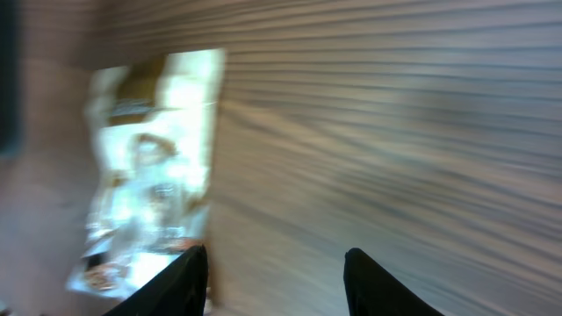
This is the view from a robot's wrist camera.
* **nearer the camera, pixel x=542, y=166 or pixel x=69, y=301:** Pixel x=542, y=166.
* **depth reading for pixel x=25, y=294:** 43.9 cm.
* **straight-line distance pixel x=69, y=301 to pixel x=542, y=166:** 49.9 cm.
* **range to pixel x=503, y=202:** 13.9 cm.
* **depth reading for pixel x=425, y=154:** 15.5 cm.
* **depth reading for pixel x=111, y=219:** 27.5 cm.
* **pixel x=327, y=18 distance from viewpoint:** 17.5 cm.
